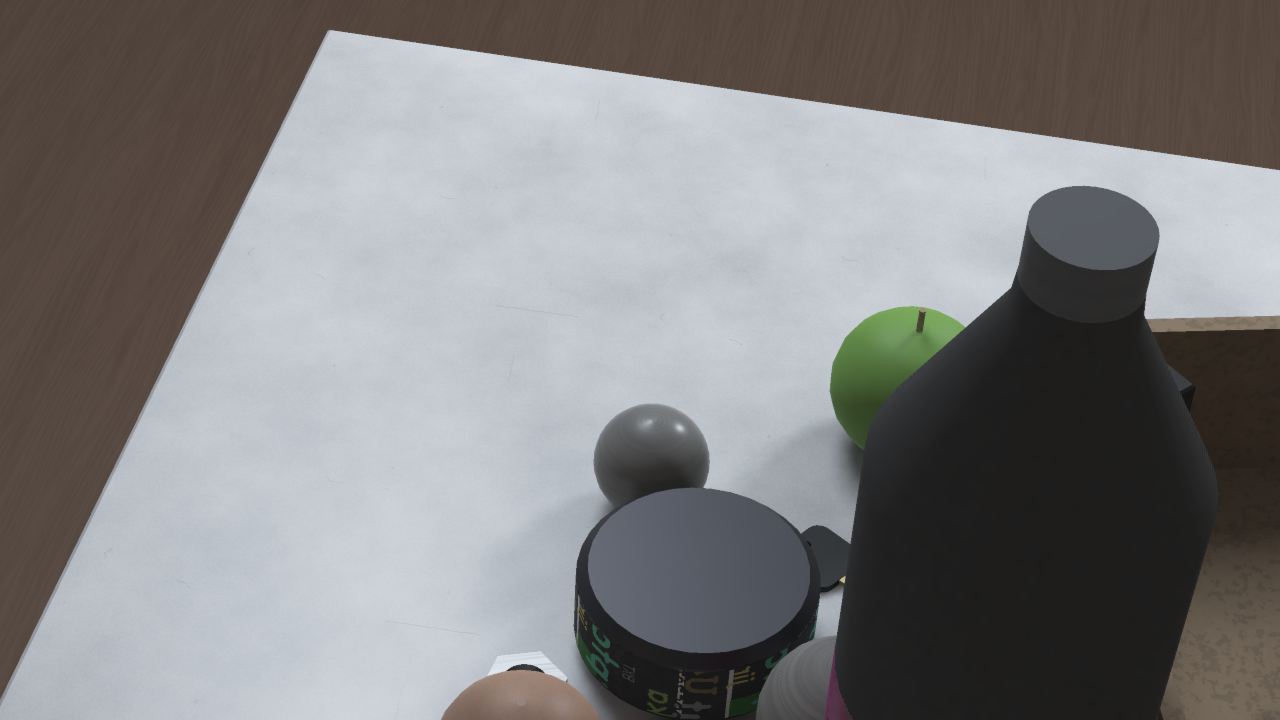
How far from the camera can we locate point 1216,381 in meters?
0.91

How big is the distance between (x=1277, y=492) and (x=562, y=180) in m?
0.33

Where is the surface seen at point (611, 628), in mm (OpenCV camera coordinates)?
(-10, 91, 835)

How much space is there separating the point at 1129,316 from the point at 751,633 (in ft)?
0.97

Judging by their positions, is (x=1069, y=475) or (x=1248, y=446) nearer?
(x=1069, y=475)

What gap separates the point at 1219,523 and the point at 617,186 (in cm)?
29.7

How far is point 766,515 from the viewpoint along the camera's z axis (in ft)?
2.87

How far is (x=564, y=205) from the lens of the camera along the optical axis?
1051 millimetres

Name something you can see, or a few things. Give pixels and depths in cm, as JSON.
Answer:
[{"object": "ball", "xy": [649, 453], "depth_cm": 88.9}]

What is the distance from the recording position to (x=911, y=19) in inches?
87.46

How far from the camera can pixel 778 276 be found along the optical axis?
1.02 m

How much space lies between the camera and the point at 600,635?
0.84 m

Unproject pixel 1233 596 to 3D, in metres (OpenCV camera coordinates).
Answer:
(0.216, 0.086, 0.899)

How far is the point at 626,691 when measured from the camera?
0.84m

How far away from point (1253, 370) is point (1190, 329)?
0.03 metres

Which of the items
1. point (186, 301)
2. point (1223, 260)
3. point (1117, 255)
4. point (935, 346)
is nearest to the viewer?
point (1117, 255)

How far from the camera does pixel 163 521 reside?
90.7 cm

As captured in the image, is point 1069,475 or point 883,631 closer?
point 1069,475
